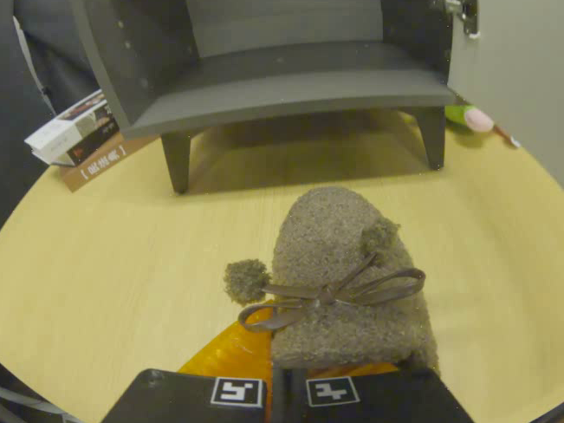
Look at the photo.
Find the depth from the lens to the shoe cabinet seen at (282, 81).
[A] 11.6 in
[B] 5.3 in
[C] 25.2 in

A

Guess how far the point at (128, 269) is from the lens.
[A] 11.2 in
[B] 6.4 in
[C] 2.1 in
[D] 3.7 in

A

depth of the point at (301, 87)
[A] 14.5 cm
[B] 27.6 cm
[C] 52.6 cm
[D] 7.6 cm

B

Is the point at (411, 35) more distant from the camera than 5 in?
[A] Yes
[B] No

A

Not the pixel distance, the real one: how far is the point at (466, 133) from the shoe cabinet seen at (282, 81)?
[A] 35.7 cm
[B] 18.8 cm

A

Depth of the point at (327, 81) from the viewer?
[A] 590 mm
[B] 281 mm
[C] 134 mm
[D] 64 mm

B

